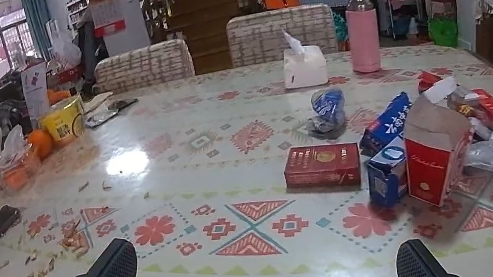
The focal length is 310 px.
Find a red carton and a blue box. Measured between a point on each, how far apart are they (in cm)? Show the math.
Red carton: at (329, 165), depth ≈ 35.1 cm
Blue box: at (387, 174), depth ≈ 28.6 cm
Difference across the image ≈ 4.7 cm
Depth difference = 35.1 - 28.6 = 6.5 cm
Straight-line distance = √(difference across the image² + depth difference²) = √(4.7² + 6.5²) = 8.0 cm
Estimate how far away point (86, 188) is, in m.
0.46
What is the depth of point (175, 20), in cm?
369.6
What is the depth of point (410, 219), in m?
0.28
